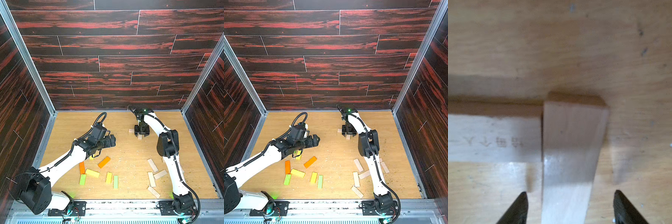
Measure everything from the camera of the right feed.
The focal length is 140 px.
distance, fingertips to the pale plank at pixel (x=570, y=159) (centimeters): 4.0
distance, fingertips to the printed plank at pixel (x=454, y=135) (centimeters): 7.4
